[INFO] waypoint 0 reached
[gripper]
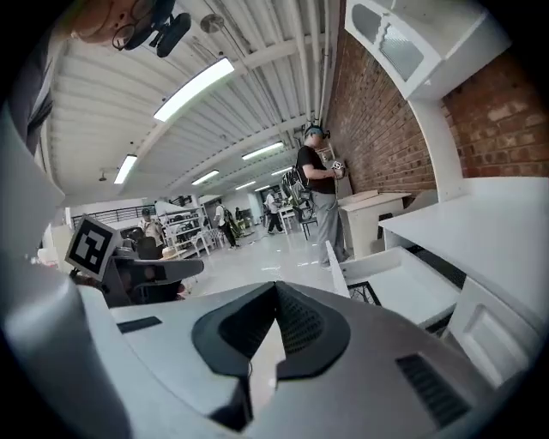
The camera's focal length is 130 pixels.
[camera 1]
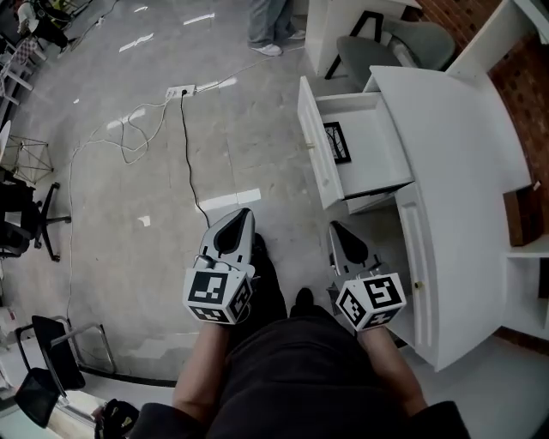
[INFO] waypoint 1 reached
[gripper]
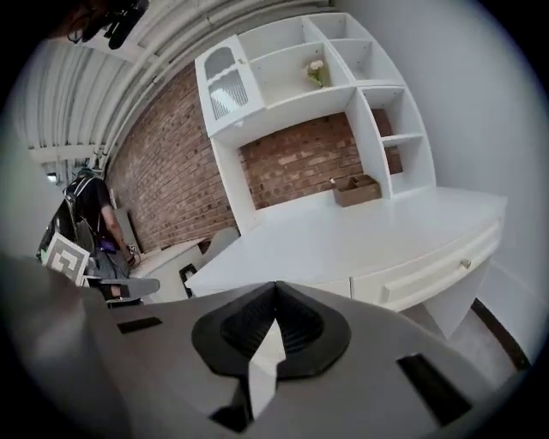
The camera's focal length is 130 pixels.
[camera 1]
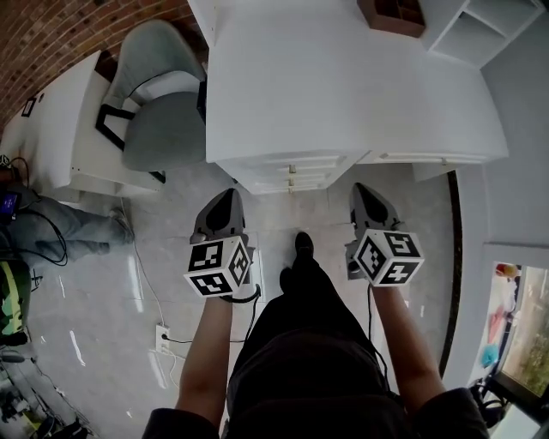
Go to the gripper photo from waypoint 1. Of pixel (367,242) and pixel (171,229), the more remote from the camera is pixel (171,229).
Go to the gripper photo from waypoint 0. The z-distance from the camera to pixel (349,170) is 2.22 m.
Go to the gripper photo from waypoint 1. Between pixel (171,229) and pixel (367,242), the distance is 1.61 m.
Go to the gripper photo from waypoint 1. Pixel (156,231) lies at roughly 1.25 m from the camera.
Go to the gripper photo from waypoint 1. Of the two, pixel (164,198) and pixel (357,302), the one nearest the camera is pixel (357,302).
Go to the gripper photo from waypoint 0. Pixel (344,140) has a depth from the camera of 1.91 m.
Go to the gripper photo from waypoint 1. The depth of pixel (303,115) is 0.57 m.
